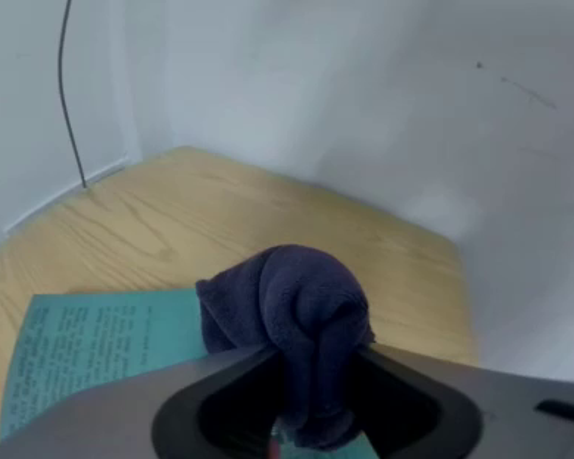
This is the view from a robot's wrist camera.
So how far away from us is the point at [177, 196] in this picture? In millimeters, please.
331
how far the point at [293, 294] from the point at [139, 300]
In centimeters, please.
14.4
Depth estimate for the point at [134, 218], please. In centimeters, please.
27.9
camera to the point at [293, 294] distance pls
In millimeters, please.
91
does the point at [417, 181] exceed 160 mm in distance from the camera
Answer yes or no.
Yes.
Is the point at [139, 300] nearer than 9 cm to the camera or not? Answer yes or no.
No.
